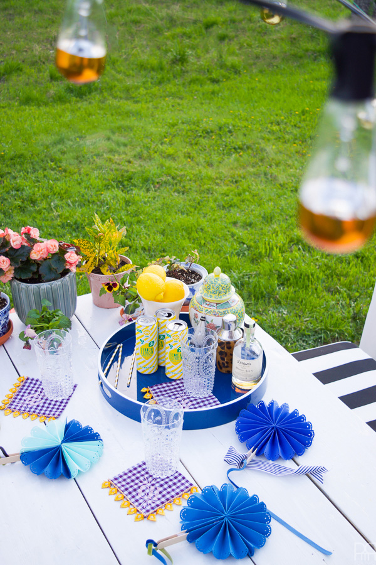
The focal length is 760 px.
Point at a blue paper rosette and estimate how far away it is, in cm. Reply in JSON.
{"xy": [225, 521], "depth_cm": 154.8}
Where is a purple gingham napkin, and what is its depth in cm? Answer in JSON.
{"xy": [150, 488], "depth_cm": 164.6}
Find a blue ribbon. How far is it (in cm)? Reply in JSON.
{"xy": [279, 519], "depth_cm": 157.8}
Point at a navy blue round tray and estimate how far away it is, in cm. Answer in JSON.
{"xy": [143, 382], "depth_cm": 194.4}
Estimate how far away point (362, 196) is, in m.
1.046
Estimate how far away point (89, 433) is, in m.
1.760
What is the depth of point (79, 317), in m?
2.245
